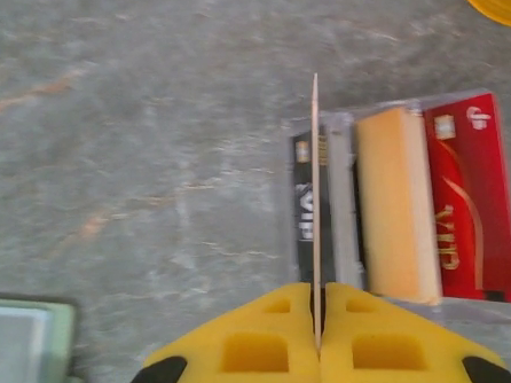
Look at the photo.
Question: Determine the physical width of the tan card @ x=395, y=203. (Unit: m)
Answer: 0.04

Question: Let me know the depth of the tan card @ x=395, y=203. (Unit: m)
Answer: 0.21

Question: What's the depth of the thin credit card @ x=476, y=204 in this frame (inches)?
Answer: 8

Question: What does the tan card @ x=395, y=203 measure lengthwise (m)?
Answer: 0.09

